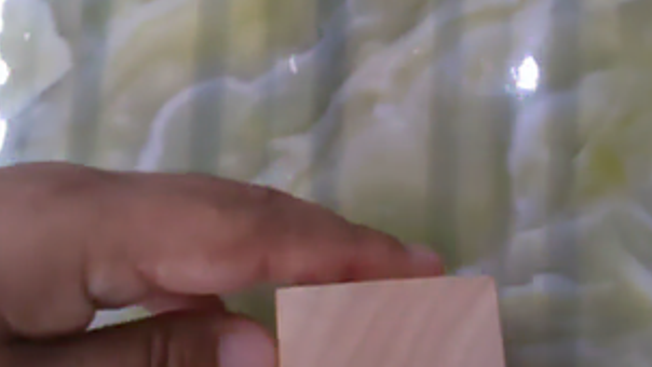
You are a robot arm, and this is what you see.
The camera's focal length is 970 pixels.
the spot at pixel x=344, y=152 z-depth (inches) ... 12.8
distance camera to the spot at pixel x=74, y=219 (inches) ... 7.5
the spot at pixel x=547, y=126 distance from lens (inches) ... 12.7
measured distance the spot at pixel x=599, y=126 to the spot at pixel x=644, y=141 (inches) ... 0.6
